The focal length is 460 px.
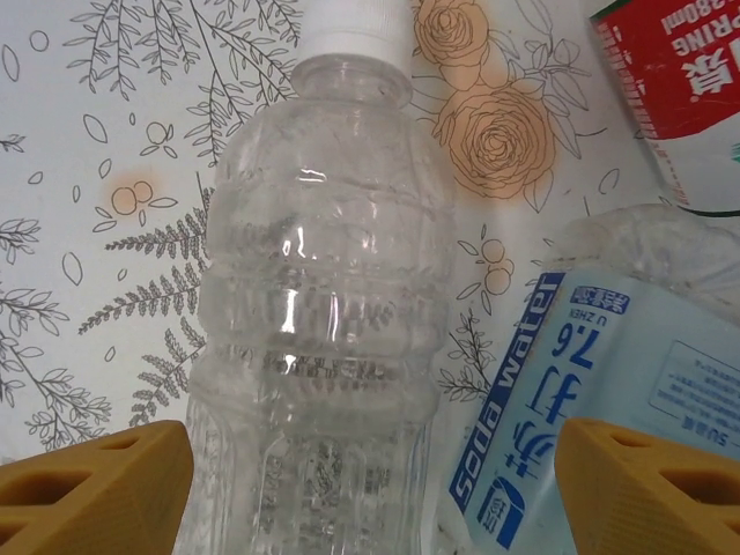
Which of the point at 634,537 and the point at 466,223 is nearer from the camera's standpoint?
the point at 634,537

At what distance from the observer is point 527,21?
0.158 m

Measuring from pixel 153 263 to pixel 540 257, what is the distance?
0.130 m

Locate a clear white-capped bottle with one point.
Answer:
[318, 313]

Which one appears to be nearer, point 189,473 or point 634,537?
point 634,537

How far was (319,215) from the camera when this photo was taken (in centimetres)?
9.5

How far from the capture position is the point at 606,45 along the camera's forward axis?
5.22 inches

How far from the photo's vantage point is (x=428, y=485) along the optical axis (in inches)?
6.09

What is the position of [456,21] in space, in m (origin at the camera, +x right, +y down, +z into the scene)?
(0.029, -0.088, 0.155)

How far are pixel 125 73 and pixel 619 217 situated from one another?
0.524ft

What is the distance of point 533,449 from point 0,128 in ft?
0.598

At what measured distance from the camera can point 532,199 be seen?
0.518 feet

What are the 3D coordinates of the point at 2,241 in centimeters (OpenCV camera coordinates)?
(-11.6, -1.1, 14.2)

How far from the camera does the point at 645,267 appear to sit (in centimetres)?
12.3

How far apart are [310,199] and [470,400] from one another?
0.096 metres

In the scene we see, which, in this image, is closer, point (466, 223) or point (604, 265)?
point (604, 265)

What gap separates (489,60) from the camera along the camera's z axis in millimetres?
157

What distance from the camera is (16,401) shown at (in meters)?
0.142
